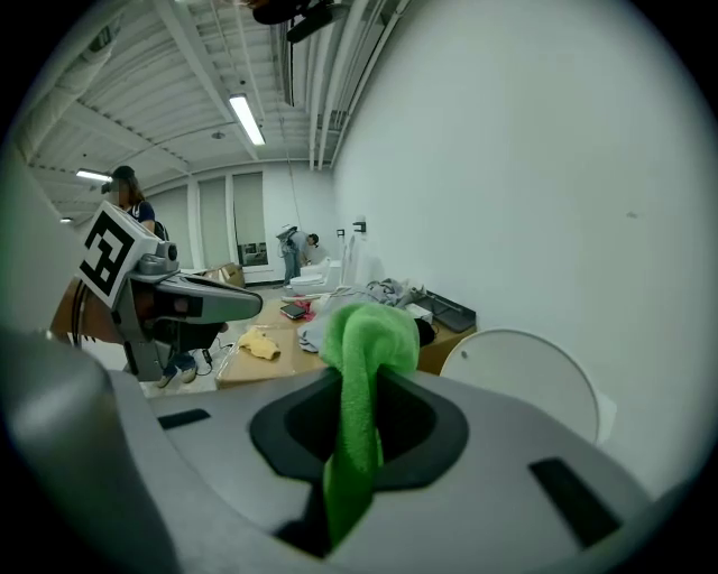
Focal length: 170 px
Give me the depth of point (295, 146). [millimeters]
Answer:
2671 millimeters.
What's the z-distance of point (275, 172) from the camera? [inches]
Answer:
122.7 inches.
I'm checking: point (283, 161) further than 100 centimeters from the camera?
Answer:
Yes.
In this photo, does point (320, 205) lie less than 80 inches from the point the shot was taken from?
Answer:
No.
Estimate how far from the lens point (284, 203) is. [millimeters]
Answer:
3306 millimeters.
